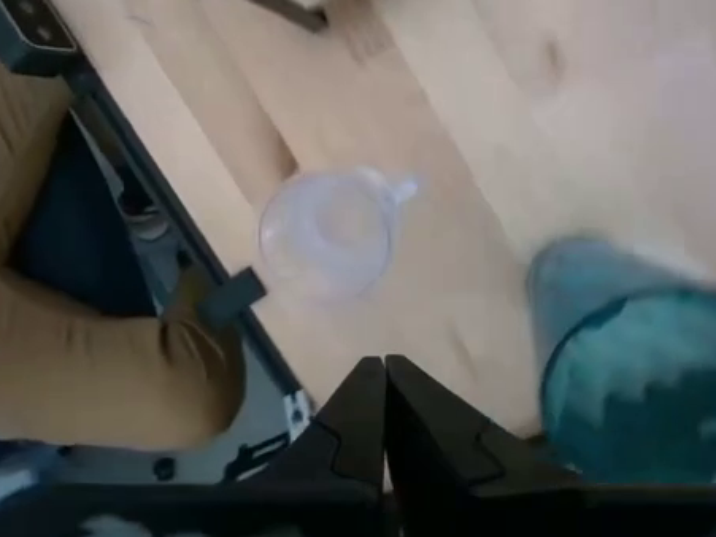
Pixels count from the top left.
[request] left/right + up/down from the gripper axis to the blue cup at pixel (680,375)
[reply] 12.0cm to the right and 4.1cm down
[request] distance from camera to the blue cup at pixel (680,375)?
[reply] 19.0cm
